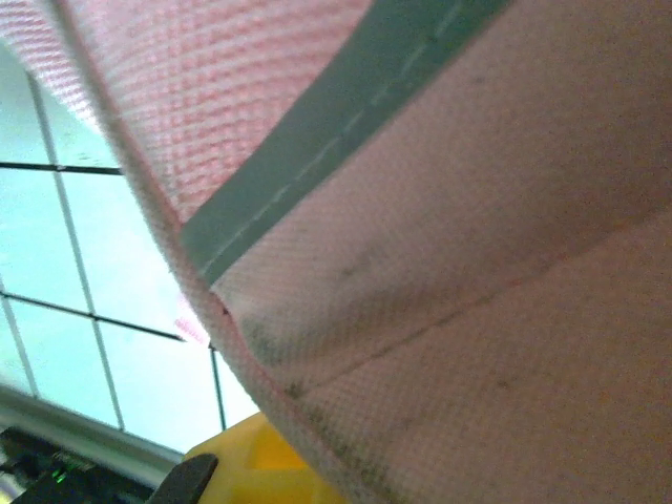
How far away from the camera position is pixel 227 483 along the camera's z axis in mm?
56

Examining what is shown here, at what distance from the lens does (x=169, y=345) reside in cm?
25.8

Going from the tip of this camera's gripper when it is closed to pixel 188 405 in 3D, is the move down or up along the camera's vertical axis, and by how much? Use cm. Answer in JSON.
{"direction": "down", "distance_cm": 6.4}

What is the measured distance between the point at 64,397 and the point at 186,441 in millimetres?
127

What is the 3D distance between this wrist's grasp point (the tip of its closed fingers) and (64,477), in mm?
378

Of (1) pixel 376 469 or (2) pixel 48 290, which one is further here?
(2) pixel 48 290

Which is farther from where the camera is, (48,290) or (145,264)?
(48,290)

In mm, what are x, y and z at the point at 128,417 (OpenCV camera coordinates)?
(-154, 120, 306)

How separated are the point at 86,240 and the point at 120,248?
0.03 m

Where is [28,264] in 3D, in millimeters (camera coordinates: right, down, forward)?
(-216, 5, 289)

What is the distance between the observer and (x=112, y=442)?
12.94 inches

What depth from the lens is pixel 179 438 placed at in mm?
290

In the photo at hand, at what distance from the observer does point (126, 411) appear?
0.30m

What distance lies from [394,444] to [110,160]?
0.729 ft

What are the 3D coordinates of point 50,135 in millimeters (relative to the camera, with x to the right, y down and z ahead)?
(-164, -69, 236)

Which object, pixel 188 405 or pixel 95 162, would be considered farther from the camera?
pixel 188 405

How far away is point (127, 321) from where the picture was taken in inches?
10.51

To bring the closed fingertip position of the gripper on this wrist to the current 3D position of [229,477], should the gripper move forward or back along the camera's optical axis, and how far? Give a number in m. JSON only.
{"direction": "back", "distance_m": 0.036}

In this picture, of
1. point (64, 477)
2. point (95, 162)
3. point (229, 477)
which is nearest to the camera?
point (229, 477)

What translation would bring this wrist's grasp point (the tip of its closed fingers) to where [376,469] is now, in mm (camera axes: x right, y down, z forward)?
(4, -4, -35)

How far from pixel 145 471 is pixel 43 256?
18.1cm

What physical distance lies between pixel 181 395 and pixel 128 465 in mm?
116

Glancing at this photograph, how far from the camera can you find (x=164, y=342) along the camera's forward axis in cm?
26.0

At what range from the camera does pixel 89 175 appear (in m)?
0.23

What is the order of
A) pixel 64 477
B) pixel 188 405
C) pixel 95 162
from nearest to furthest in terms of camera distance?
1. pixel 95 162
2. pixel 188 405
3. pixel 64 477

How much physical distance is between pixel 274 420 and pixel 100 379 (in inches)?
11.40

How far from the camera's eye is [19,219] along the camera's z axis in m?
0.28
